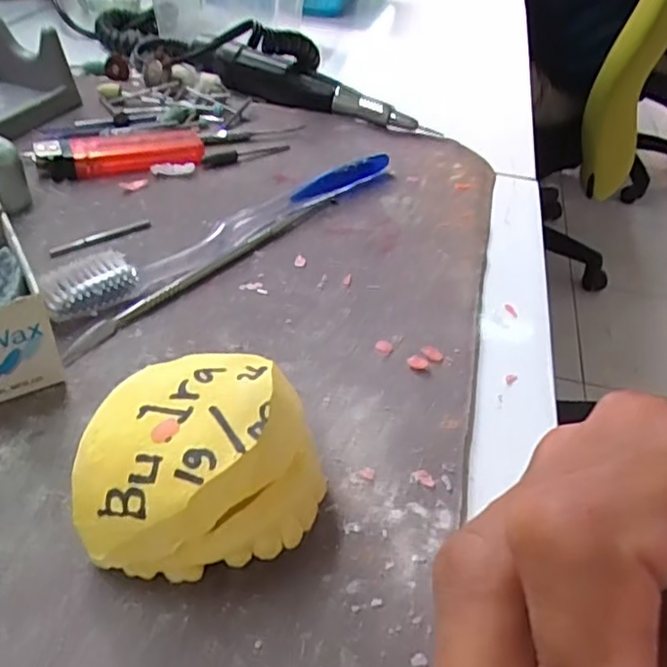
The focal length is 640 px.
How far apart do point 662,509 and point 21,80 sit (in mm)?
400

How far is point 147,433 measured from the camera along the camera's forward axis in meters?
0.155

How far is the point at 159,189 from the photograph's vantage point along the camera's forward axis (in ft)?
1.008

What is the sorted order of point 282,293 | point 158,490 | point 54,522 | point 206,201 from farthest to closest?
point 206,201, point 282,293, point 54,522, point 158,490

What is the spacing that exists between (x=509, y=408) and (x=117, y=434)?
13.0cm

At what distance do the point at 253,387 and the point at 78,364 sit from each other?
0.083m

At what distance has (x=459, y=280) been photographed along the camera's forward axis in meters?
0.270

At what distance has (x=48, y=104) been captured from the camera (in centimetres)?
37.2

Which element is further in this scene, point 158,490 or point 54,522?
point 54,522

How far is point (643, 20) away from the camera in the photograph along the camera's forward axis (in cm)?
111.7

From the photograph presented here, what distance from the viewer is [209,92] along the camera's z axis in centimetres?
38.0

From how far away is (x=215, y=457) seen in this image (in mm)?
149

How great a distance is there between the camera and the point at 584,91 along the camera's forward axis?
1.205 metres

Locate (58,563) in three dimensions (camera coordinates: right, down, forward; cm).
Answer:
(-6.9, 5.8, 16.1)

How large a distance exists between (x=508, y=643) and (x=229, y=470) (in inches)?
2.82

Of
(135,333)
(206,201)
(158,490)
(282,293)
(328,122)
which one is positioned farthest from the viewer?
(328,122)

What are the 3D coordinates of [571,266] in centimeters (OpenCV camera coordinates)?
(61.0, -17.0, 164.8)

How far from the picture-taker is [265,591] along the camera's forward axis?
16.0 centimetres

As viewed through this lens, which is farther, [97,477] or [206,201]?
[206,201]

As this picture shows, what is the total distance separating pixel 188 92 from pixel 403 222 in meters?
0.170

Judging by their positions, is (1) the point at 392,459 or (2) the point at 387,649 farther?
(1) the point at 392,459

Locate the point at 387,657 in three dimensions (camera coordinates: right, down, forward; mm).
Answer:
(13, 75, 150)

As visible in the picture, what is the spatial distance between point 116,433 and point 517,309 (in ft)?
0.547
